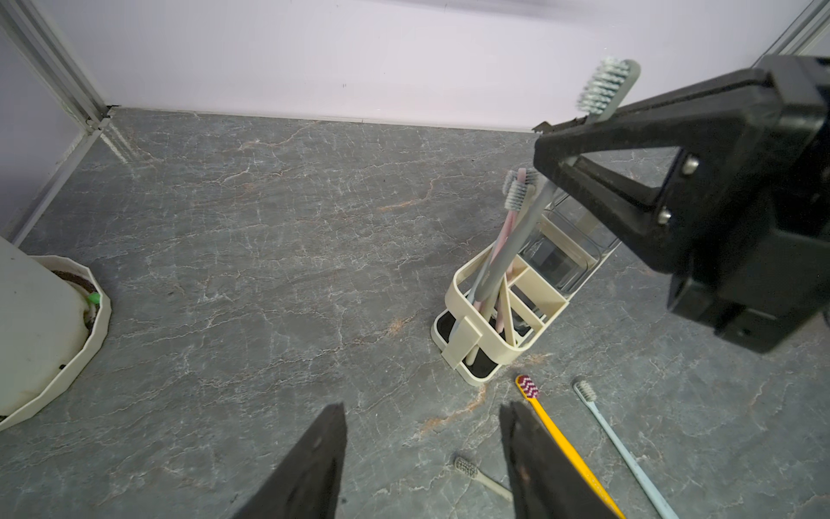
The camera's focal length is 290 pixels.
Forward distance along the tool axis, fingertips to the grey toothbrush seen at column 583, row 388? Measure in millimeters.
around 158 mm
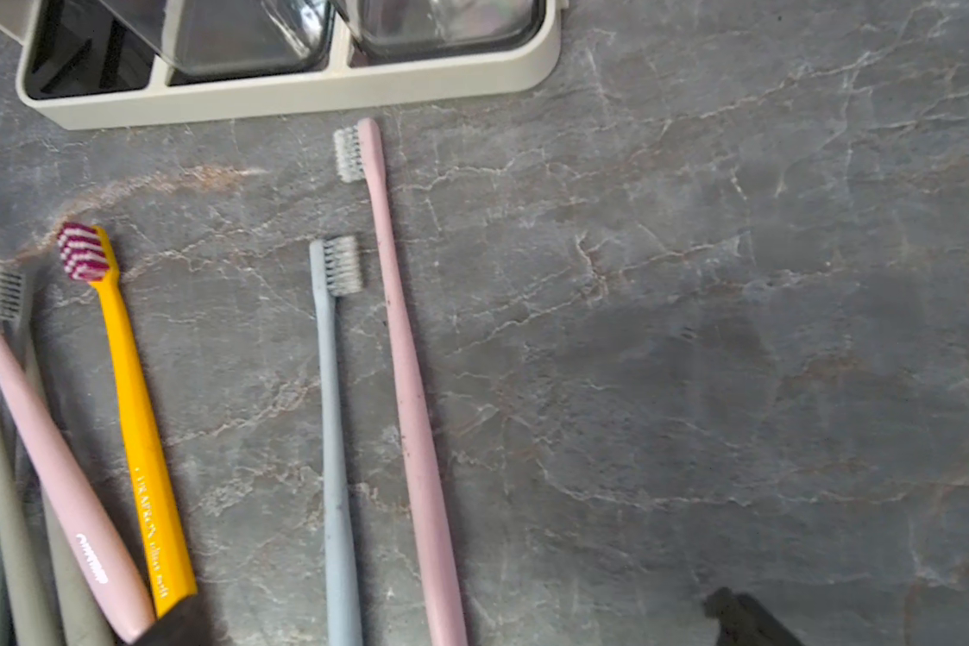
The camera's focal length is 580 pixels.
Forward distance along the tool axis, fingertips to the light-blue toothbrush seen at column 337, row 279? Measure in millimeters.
around 125 mm
